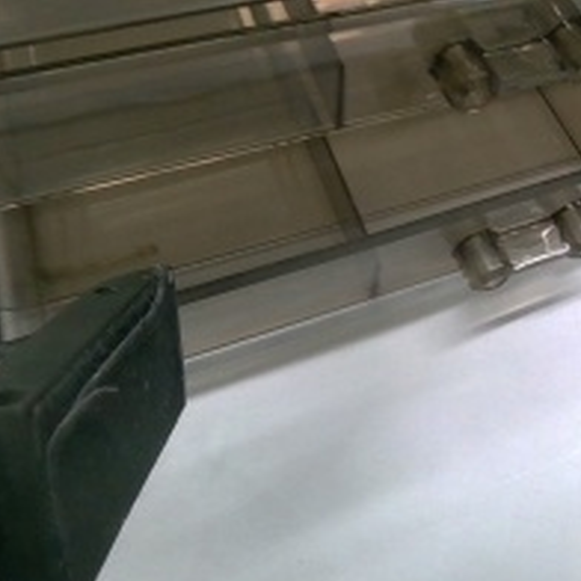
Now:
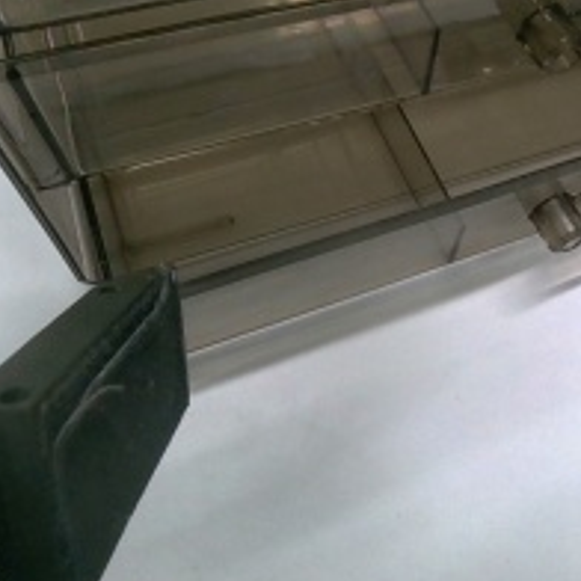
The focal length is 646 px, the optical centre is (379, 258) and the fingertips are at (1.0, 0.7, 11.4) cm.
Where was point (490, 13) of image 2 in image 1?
[406, 46]
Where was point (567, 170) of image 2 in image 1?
[494, 205]
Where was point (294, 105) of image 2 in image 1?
[202, 137]
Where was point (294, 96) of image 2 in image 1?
[201, 128]
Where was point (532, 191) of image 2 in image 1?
[457, 226]
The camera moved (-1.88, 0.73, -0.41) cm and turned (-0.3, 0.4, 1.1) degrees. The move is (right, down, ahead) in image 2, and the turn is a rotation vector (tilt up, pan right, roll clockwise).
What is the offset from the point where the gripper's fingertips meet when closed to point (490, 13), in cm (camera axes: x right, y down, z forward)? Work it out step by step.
Same point in image 1: (406, 46)
Lens distortion: small
Without the rotation = (406, 46) rotated by (0.3, -0.4, -1.1) degrees = (397, 42)
Parallax in x = 397 - 490 = -93 px
Pixels from centre = 397 - 379 = 18 px
Depth = (focal length × move right - pixels from centre × move ahead) / parallax = (646 × (-1.88) - 18 × (-0.41)) / (-93) = (-1214.48 - (-7.38)) / (-93) = -1207.1 / (-93) = 13.0 cm
Right of the camera = (x - centre x) × depth / focal length = (490 - 379) × 13.0 / 646 = 2.2 cm
Down from the camera = (y - centre y) × depth / focal length = (13 - 258) × 13.0 / 646 = -4.9 cm
From the fingertips = (right, down, depth) - fingertips = (2.2, -4.9, 13.0) - (1.0, 0.7, 11.4) = (1.2, -5.6, 1.6) cm
Between the fingers? no
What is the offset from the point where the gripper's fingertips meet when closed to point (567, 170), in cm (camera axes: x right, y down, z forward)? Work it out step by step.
Same point in image 1: (494, 205)
Lens distortion: small
Without the rotation = (494, 205) rotated by (0.3, -0.4, -1.1) degrees = (488, 200)
Parallax in x = 488 - 567 = -79 px
Pixels from centre = 488 - 379 = 109 px
Depth = (focal length × move right - pixels from centre × move ahead) / parallax = (646 × (-1.88) - 109 × (-0.41)) / (-79) = (-1214.48 - (-44.69)) / (-79) = -1169.79 / (-79) = 14.8 cm
Right of the camera = (x - centre x) × depth / focal length = (567 - 379) × 14.8 / 646 = 4.3 cm
Down from the camera = (y - centre y) × depth / focal length = (170 - 258) × 14.8 / 646 = -2.0 cm
From the fingertips = (right, down, depth) - fingertips = (4.3, -2.0, 14.8) - (1.0, 0.7, 11.4) = (3.3, -2.7, 3.4) cm
Between the fingers? no
